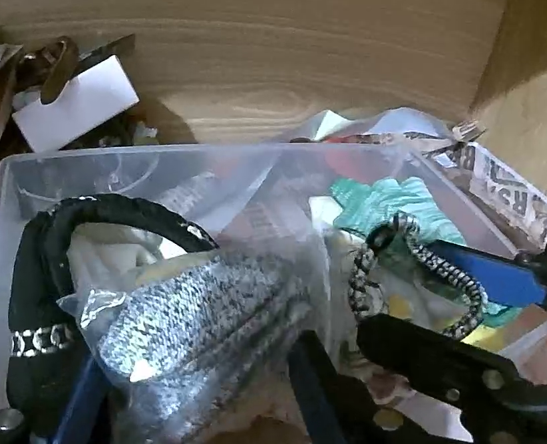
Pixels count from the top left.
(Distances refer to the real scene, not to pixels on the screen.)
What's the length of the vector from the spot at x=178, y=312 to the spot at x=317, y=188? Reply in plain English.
About 185 millimetres, straight-line.
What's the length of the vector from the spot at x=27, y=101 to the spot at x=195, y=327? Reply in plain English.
About 188 millimetres, straight-line.
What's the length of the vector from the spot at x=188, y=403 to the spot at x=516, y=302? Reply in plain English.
About 144 millimetres, straight-line.
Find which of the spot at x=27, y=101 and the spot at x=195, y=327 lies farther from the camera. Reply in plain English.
The spot at x=27, y=101 is more distant.
